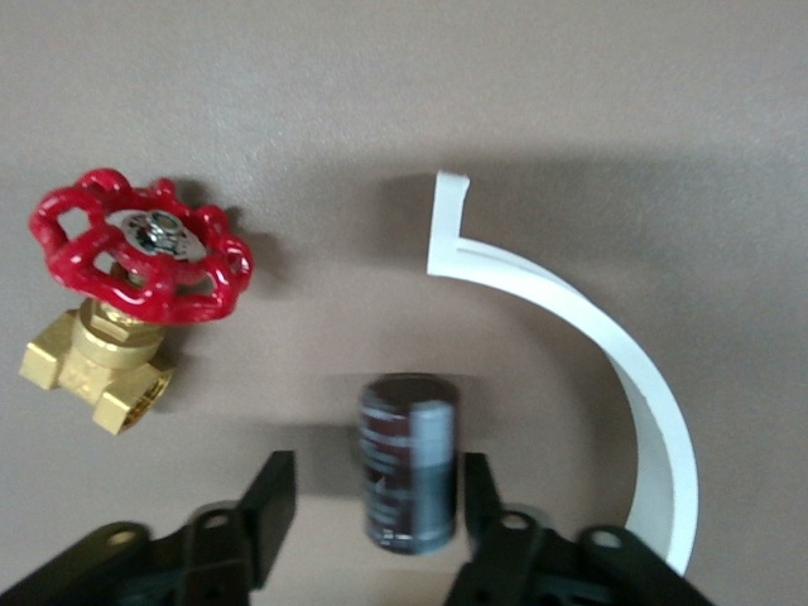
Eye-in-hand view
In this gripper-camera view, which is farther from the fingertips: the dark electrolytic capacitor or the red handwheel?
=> the red handwheel
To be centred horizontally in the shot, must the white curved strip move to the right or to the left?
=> left
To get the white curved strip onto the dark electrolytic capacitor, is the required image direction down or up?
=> down
